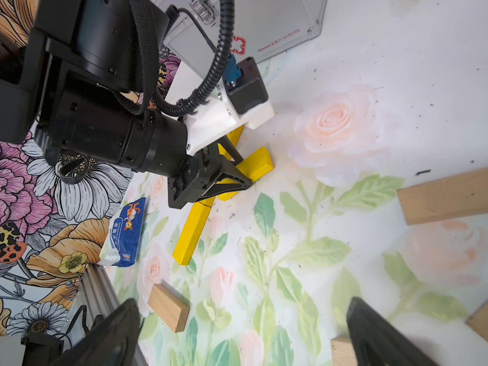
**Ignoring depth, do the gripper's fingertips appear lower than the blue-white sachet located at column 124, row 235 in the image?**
Yes.

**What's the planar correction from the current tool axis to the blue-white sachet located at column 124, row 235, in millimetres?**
Go 253mm to the left and 207mm down.

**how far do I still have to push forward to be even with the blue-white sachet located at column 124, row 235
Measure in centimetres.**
It's 29.6cm.

